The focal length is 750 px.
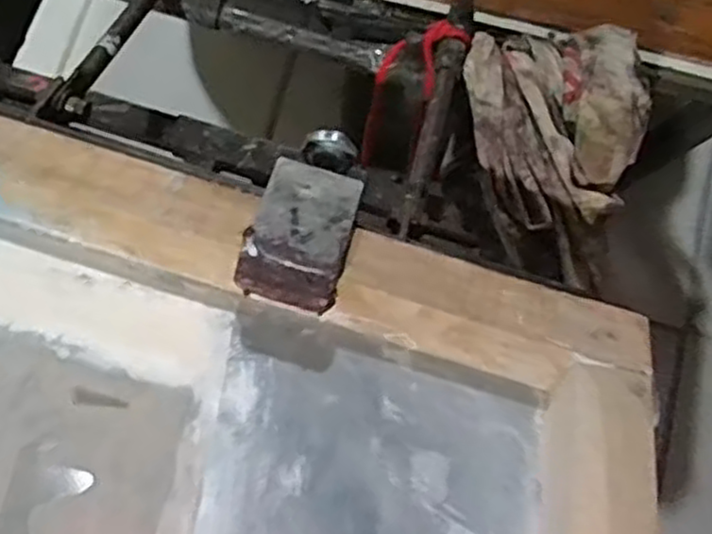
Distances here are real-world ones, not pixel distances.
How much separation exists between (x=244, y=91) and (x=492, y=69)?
80.3 cm

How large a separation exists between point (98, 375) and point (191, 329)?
53mm

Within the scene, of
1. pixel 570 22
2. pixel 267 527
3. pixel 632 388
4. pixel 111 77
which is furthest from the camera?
pixel 111 77

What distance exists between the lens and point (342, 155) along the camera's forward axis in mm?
464

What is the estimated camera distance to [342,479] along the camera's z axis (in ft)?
1.22

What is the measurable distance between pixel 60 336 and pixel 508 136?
33.2 cm

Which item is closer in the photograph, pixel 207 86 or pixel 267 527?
pixel 267 527

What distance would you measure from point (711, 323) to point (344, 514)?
1.17 m

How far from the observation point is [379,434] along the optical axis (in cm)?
39.2

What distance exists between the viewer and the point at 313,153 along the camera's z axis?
1.536ft

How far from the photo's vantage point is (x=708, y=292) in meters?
1.36

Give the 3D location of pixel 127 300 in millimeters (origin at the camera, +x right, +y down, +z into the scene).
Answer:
(-123, 17, 407)

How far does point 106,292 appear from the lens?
408 millimetres

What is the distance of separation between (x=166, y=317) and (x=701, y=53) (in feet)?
2.27

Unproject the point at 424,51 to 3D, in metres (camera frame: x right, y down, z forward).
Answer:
(0.052, -0.166, 0.563)

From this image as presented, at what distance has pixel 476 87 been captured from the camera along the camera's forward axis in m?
0.55

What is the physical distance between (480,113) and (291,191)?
19.8 cm

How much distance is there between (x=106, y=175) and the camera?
1.339 feet

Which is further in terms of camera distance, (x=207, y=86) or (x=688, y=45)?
(x=207, y=86)

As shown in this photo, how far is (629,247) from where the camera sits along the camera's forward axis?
1.33 metres

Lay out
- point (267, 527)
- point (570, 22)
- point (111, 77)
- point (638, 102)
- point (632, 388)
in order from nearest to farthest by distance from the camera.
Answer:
1. point (267, 527)
2. point (632, 388)
3. point (638, 102)
4. point (570, 22)
5. point (111, 77)

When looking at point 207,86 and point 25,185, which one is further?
point 207,86

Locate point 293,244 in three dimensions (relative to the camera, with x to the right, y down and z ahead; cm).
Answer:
(-3.3, -1.2, 39.1)
